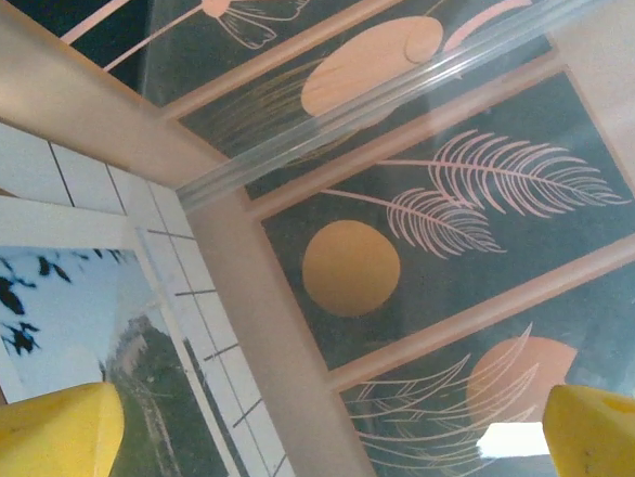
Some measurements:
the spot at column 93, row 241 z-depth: 480 mm.
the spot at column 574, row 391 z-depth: 85 mm.
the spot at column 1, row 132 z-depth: 423 mm.
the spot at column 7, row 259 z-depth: 358 mm.
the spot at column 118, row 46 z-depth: 416 mm.
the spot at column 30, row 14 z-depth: 346 mm.
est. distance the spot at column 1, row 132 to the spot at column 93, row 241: 134 mm.
